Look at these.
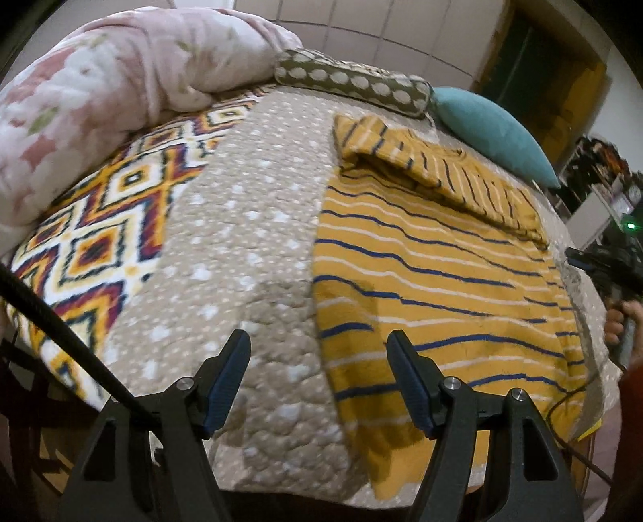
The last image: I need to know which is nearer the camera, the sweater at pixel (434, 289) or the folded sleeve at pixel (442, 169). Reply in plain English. It's the sweater.
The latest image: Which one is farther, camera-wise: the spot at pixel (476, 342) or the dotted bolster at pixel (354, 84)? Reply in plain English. The dotted bolster at pixel (354, 84) is the more distant one.
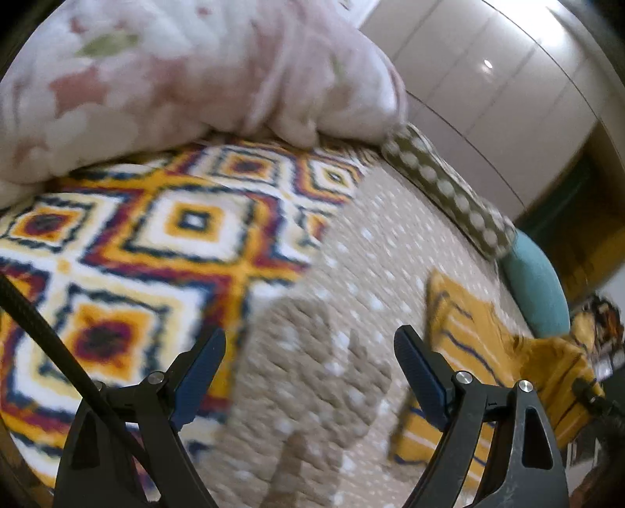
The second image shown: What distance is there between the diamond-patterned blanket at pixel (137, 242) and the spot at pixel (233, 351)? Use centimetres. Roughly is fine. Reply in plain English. Roughly 11 cm.
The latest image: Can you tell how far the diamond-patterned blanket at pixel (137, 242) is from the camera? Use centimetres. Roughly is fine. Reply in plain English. Roughly 15 cm from the viewpoint.
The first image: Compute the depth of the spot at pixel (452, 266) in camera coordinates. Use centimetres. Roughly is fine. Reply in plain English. About 23 cm from the camera.
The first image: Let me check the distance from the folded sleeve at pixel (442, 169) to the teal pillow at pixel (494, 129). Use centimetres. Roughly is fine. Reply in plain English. Looks like 35 cm.
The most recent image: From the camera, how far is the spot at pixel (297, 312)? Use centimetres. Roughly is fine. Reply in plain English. Approximately 18 cm.
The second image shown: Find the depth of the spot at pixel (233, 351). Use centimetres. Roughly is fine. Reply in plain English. Around 14 cm.
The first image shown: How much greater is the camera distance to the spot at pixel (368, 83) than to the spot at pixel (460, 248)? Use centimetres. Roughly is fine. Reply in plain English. Around 22 cm deeper.
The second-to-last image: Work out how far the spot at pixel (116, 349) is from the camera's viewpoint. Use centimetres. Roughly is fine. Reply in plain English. I'd say 12 cm.
